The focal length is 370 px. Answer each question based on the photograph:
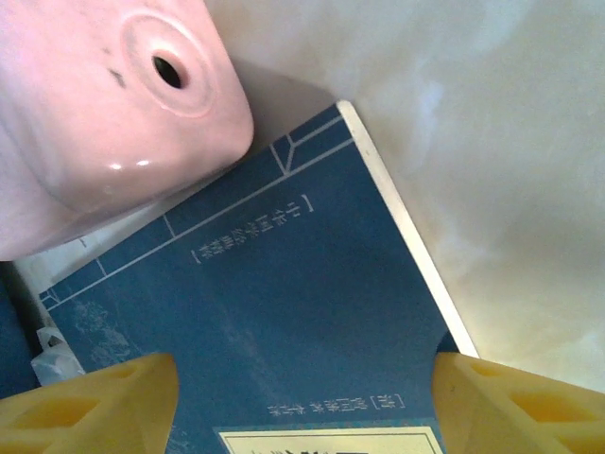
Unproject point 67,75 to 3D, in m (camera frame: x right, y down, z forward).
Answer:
(-0.039, -0.026, 0.060)

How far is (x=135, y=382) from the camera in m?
0.07

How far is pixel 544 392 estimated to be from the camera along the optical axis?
0.232 ft

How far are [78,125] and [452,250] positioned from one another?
0.265 ft

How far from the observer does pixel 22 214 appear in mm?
67

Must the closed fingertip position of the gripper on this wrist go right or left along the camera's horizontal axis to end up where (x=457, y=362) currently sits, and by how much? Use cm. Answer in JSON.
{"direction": "right", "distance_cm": 3.4}

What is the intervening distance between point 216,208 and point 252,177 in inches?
0.68

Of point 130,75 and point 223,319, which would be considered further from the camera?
point 223,319

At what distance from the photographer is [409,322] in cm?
9.3

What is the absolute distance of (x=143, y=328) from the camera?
0.15 meters

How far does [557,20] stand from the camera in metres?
0.07

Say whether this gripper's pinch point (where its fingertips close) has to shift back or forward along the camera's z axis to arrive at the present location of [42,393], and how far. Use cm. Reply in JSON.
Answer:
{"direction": "back", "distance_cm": 2.4}

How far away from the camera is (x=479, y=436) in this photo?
71 mm

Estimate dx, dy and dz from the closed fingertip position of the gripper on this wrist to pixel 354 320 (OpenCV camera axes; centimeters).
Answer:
(1.3, -1.1, 0.7)

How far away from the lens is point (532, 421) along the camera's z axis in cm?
6.0

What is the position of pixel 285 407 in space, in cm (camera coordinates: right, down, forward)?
(-0.6, 6.1, 12.8)

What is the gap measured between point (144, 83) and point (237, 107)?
0.03 metres

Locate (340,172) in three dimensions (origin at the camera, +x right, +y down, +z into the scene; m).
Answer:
(0.009, -0.014, 0.087)

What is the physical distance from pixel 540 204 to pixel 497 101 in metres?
0.02

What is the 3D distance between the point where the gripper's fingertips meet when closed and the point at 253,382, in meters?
0.05

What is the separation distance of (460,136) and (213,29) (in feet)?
0.21

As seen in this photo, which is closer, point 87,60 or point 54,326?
point 87,60

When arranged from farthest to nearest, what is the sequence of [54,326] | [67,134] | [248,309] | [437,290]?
[54,326] > [248,309] > [437,290] > [67,134]

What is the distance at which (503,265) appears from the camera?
0.09 meters

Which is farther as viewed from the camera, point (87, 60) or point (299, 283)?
point (299, 283)

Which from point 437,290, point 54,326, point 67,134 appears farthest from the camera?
point 54,326
